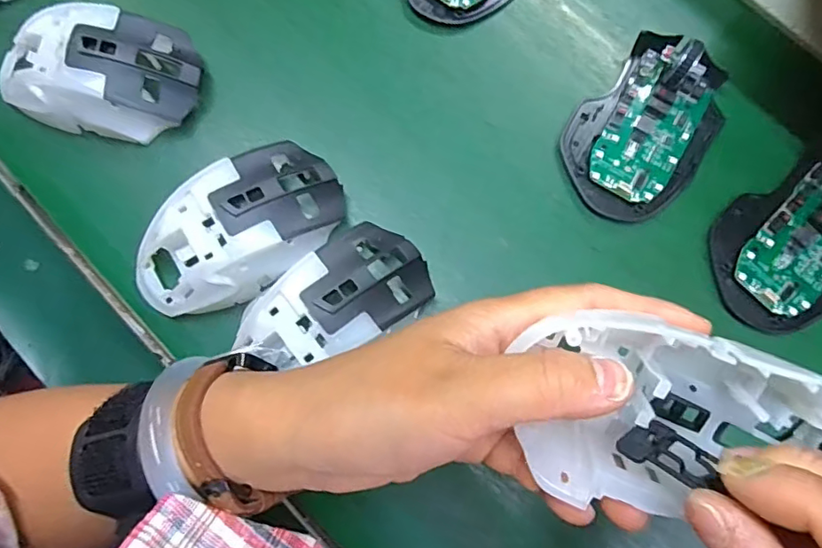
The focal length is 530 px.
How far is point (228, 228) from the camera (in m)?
0.259
